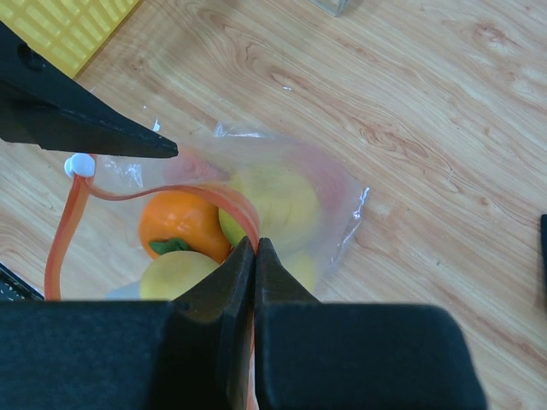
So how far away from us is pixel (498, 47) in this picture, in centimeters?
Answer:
39.7 cm.
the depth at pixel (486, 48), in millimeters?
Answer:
397 mm.
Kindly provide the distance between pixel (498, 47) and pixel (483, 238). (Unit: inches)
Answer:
9.2 in.
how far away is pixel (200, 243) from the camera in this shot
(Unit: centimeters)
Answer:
25.8 cm.
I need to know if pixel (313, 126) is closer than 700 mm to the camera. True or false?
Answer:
True.
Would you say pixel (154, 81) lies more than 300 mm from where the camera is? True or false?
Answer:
True.
